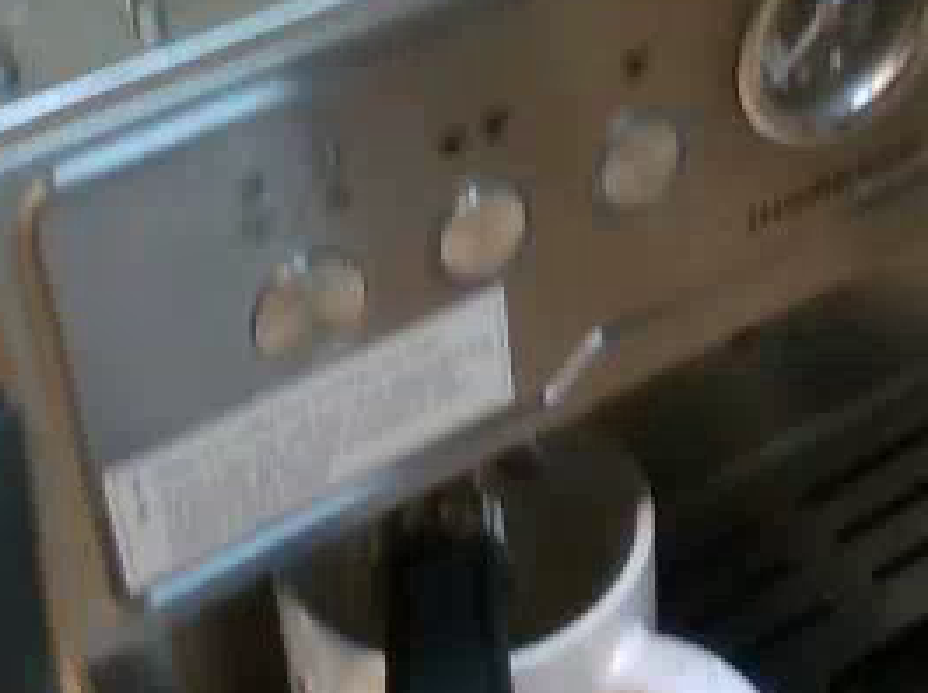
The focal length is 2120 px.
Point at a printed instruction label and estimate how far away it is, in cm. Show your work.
Pixel: (267, 456)
Edges: (117, 530), (505, 336)
Span in pixels = sqrt((505 - 117)^2 + (530 - 336)^2) = 434 px
Physical span: about 6.8 cm
Depth = focal length * physical span / span in pixels = 2120 * 6.8 / 434 = 33.2 cm
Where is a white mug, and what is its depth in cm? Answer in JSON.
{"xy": [593, 666], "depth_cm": 42.5}
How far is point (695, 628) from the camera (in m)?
0.538
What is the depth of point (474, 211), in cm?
32.7
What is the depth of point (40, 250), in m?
0.285
